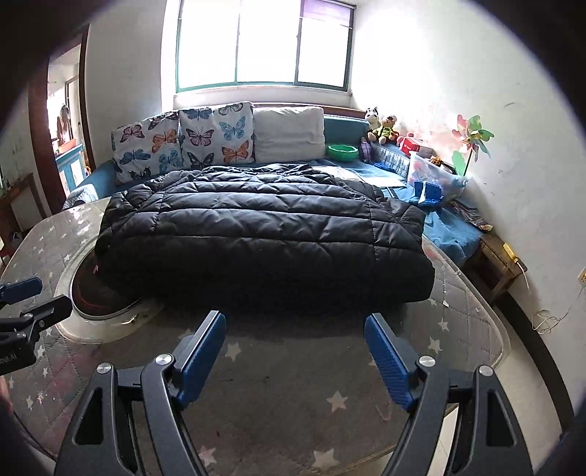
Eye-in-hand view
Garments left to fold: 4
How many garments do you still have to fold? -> I still have 4 garments to fold.
Which object, the spot located at (473, 141) or the quilted star-print table cover located at (300, 381), has more distance to the camera? -> The farther one is the spot located at (473, 141).
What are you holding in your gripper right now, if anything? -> My gripper isn't holding anything.
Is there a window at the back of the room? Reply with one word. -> Yes
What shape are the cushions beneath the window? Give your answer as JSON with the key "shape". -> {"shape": "square"}
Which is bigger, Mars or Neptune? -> Neptune is bigger
